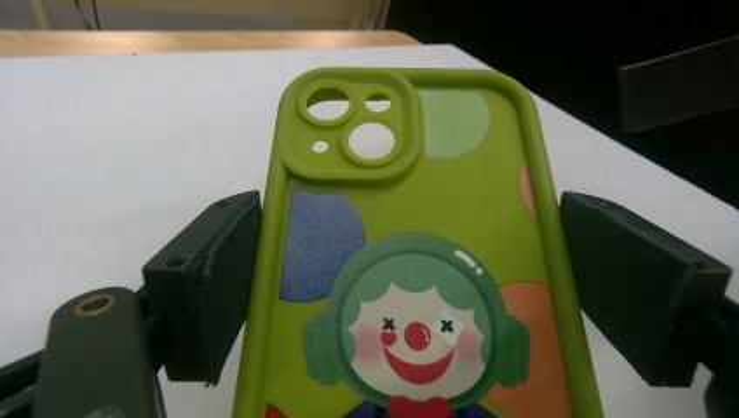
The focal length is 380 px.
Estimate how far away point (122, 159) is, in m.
0.21
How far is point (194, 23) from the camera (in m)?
0.96
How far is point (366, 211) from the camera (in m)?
0.09
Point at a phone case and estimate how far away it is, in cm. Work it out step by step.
Location: (413, 321)
Edges: (260, 242), (563, 242)
Apparent size = 563 - 260 = 303 px
True size ≈ 6.8 cm
Distance = focal length · true size / apparent size = 380 · 6.8 / 303 = 8.5 cm
